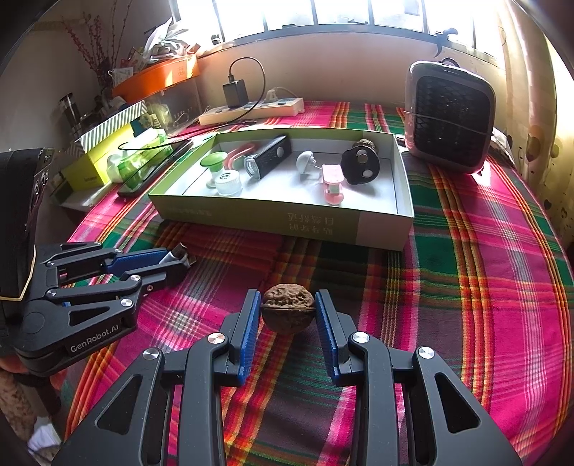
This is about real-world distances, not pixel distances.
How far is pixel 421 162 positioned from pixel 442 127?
5.9cm

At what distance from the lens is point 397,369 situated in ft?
0.206

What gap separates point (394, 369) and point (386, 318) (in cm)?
6.4

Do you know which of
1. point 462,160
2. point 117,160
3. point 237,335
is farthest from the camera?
point 117,160

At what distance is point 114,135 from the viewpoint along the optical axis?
1.169ft

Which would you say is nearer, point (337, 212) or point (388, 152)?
point (337, 212)

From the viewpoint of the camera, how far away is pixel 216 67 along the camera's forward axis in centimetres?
49.6

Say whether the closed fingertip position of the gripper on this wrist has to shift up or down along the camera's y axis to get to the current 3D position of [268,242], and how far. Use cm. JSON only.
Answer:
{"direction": "up", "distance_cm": 3.5}

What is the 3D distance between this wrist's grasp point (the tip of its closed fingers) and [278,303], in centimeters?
1.7

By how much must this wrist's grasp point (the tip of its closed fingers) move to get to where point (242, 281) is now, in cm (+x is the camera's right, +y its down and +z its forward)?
(-3.2, -0.6, 2.7)

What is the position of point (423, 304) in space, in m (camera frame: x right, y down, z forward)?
(0.092, 0.042, 0.122)

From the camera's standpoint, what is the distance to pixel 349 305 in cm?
13.3

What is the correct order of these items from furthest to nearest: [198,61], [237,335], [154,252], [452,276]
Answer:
[198,61] → [154,252] → [452,276] → [237,335]

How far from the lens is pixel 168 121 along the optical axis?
1.630ft

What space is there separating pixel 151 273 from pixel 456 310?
21.5 cm

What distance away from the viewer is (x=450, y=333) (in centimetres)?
10.4

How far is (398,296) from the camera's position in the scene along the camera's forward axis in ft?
0.426

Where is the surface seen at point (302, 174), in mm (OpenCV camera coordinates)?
(19, -73, 236)

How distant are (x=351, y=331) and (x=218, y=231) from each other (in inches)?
5.92

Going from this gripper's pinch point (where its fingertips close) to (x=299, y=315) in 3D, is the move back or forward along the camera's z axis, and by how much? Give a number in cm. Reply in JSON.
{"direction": "back", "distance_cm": 1.8}

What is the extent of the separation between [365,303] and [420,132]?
0.706 feet

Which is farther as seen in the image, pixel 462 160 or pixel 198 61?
pixel 198 61

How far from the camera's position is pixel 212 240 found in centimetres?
19.0

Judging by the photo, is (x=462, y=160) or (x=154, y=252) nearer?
(x=154, y=252)

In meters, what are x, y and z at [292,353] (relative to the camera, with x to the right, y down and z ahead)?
(0.004, 0.067, 0.118)

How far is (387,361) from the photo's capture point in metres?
0.063

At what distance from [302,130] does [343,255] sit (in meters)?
0.172
